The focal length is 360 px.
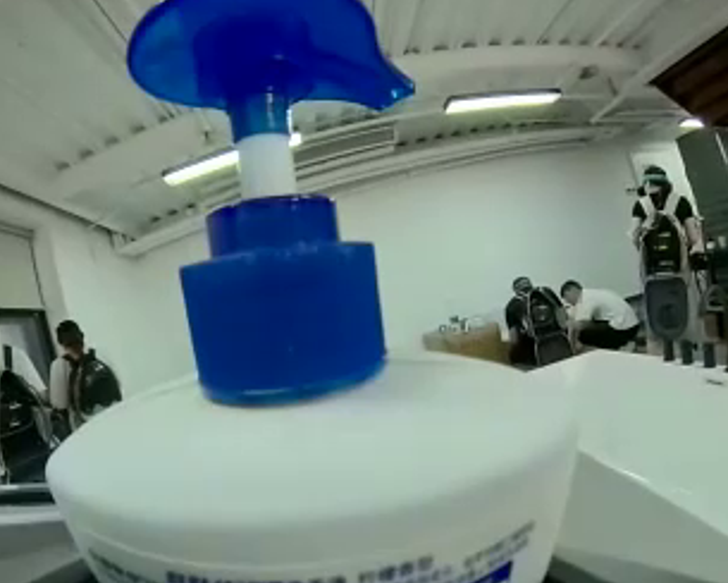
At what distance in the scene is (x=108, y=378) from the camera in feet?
6.63

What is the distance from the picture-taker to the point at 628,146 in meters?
4.80

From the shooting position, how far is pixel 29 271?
7.737 feet

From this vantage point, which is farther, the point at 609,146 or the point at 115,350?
the point at 609,146

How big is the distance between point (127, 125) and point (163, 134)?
0.955ft

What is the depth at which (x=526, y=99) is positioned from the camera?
3.16 metres

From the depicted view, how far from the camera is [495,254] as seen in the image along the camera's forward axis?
445.9 cm

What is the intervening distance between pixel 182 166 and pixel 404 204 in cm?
255.9

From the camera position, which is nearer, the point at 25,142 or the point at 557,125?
the point at 25,142

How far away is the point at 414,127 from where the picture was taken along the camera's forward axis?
4.05 m

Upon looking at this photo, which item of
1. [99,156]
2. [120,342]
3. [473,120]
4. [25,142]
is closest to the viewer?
[25,142]

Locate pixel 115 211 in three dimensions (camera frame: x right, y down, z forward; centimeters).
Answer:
(-255.5, -94.3, 335.2)

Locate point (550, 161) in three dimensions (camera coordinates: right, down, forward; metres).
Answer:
(2.465, -1.792, 4.646)

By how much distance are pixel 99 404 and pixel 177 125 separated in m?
2.17

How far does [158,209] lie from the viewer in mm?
3770

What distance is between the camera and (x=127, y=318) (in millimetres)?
3384

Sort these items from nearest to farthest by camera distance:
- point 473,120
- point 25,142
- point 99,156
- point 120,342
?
point 25,142, point 99,156, point 120,342, point 473,120

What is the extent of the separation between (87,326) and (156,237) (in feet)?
4.32

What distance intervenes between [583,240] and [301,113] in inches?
149.59

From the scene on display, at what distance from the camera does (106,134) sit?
2.36 meters

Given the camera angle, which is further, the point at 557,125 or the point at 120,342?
the point at 557,125

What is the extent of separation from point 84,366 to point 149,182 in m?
1.96

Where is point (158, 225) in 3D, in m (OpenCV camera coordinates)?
(-2.447, -0.877, 4.047)
